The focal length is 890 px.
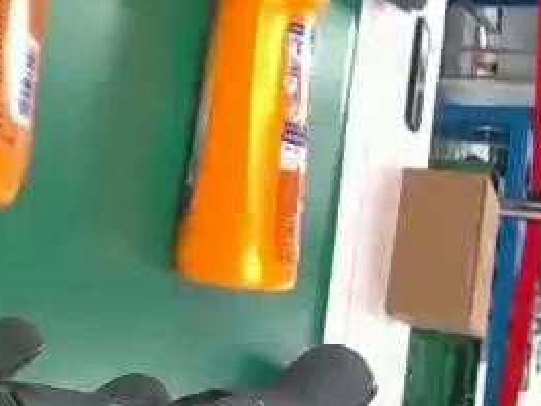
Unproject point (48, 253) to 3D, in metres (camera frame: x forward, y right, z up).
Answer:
(0.452, -0.117, -0.026)

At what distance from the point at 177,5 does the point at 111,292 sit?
0.191m

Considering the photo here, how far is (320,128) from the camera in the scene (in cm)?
87.3

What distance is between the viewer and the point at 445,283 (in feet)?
4.243

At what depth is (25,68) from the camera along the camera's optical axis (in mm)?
297

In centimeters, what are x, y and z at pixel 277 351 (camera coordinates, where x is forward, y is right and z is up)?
(82.0, 0.3, -13.4)

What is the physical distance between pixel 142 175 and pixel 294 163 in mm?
100

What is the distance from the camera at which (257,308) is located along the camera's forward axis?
2.479 ft

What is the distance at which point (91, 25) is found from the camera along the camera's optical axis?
1.546 feet

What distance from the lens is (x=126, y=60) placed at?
51.2cm

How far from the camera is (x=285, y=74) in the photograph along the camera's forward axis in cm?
56.8

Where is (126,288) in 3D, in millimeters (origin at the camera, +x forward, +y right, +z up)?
(537, -90, -52)

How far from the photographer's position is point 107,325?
1.707ft

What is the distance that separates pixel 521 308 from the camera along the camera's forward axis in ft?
8.228
